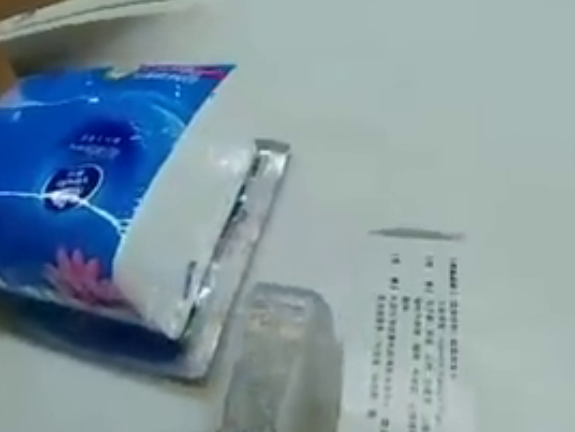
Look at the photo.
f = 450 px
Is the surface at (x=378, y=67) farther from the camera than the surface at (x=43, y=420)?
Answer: yep
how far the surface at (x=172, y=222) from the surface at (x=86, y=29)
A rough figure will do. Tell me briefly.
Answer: Roughly 0.33 m.
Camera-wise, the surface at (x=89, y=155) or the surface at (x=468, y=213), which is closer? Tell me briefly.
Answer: The surface at (x=89, y=155).
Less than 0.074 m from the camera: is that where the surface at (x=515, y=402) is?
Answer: nope
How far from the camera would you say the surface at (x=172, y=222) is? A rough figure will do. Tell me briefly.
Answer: Maybe 0.14 m.
